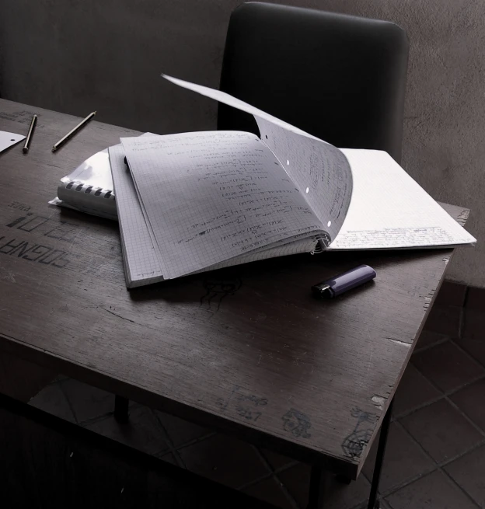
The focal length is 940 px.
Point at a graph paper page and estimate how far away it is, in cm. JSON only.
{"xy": [214, 196], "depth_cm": 106.4}
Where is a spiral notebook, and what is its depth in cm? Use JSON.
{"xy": [261, 197], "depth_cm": 105.3}
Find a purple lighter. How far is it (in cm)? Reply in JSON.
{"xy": [343, 282], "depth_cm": 99.7}
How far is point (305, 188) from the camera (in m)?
1.074
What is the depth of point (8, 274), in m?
0.987
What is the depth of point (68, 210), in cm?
111.3
